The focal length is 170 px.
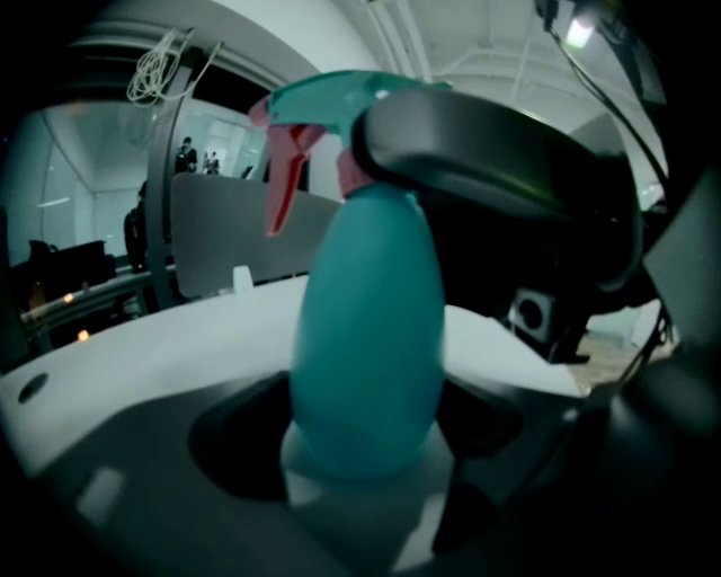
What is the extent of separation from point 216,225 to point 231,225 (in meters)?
0.031

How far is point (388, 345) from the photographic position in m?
0.054

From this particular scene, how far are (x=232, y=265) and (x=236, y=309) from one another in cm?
11.9

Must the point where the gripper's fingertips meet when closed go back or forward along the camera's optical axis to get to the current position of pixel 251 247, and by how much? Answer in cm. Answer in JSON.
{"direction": "forward", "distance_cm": 23.1}

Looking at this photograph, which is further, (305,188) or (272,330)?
(305,188)

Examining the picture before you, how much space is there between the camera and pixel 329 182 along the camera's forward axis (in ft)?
2.810

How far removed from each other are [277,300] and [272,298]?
0.76 inches

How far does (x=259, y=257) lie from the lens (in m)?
0.363

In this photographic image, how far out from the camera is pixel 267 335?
194mm

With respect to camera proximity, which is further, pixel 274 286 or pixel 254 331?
pixel 274 286

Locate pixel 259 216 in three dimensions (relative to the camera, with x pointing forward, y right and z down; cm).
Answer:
(34.0, -23.7, -16.4)

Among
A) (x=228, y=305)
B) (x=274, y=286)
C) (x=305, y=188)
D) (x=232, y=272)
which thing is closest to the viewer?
(x=228, y=305)

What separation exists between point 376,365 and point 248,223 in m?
0.407

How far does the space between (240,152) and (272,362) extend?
466.1cm

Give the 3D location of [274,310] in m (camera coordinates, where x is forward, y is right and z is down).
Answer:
(0.263, -0.147, 0.038)

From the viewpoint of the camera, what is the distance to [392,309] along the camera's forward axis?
0.178 feet

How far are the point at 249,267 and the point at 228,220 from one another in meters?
0.114

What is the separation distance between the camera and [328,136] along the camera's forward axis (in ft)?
2.591

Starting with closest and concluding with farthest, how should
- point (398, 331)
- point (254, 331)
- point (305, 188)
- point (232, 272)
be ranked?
point (398, 331) < point (254, 331) < point (232, 272) < point (305, 188)

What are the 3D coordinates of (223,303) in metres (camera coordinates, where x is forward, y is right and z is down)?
(0.270, -0.264, 0.030)

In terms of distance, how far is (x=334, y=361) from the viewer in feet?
0.187

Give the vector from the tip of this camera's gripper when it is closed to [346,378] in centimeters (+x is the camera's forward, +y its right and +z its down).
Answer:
(-5.4, -1.4, -2.1)

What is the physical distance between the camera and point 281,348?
6.77 inches

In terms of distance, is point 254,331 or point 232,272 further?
point 232,272

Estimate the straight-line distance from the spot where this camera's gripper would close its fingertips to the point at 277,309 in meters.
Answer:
0.219

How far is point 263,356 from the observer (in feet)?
0.512
